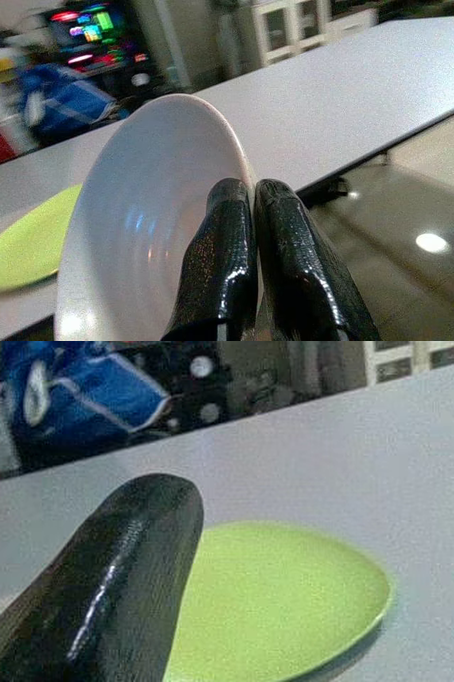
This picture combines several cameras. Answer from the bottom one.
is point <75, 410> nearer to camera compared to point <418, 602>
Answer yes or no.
no
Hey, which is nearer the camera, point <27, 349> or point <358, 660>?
point <358, 660>
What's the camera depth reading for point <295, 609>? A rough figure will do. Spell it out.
three hundred ninety-eight millimetres
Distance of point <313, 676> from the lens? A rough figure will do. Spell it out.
three hundred forty-two millimetres
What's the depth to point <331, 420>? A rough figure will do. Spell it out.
eight hundred forty-eight millimetres
